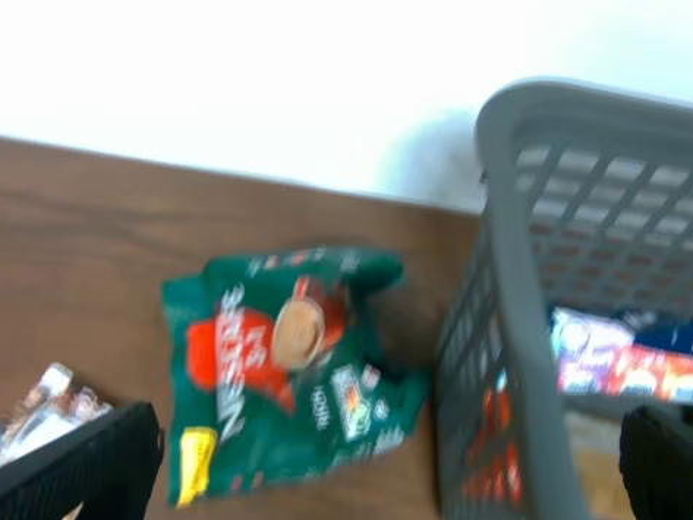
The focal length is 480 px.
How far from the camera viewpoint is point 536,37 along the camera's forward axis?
0.413m

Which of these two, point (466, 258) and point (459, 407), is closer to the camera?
point (459, 407)

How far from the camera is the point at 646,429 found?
0.263 feet

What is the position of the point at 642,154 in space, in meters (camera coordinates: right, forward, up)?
(0.203, 0.307, 0.072)

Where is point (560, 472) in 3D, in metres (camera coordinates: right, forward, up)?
(0.073, 0.155, -0.073)

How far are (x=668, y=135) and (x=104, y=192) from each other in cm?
54.2

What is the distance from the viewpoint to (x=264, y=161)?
1.874ft

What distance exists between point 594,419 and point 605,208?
195 mm

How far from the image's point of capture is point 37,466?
2.79 inches

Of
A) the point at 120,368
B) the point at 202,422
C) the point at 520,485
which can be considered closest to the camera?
the point at 520,485

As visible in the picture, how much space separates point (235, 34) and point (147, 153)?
203mm

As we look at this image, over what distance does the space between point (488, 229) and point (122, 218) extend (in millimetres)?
435

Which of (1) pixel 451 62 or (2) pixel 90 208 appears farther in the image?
(2) pixel 90 208

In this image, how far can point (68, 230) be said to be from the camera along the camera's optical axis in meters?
0.515

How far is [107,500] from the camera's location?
0.087m

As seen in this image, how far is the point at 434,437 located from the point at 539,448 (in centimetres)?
29.1

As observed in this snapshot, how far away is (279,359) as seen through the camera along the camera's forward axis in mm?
379

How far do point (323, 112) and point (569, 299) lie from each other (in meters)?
0.314

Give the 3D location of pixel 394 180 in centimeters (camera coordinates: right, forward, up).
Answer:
(5.9, 57.2, 9.5)

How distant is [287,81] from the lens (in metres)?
0.480

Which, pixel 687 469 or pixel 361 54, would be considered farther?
pixel 361 54

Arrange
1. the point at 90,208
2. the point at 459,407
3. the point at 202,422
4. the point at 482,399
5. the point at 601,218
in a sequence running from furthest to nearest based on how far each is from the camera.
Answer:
1. the point at 90,208
2. the point at 202,422
3. the point at 601,218
4. the point at 459,407
5. the point at 482,399

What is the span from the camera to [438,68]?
0.448 m
